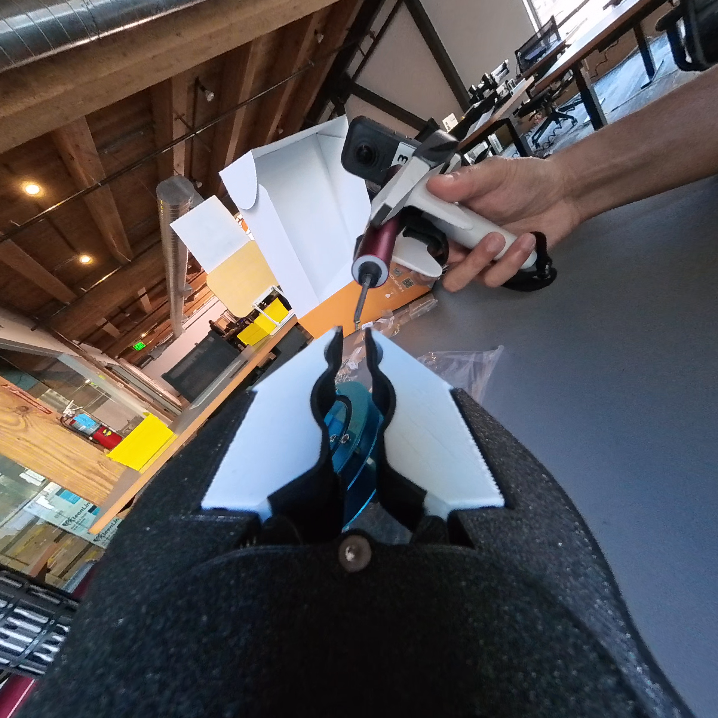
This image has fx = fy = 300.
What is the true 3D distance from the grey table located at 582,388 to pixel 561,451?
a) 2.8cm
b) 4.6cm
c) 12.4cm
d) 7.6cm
b) 4.6cm
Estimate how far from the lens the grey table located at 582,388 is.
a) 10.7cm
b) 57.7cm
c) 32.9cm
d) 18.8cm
d) 18.8cm
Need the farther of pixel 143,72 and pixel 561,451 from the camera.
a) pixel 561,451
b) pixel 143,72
b) pixel 143,72
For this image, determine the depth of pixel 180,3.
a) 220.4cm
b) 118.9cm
a) 220.4cm
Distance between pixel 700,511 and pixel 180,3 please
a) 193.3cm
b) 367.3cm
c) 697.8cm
b) 367.3cm
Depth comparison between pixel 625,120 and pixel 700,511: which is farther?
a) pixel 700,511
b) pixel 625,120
b) pixel 625,120
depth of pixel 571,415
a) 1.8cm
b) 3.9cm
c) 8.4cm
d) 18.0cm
d) 18.0cm
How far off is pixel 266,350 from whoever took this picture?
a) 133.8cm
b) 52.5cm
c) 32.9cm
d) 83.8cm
a) 133.8cm
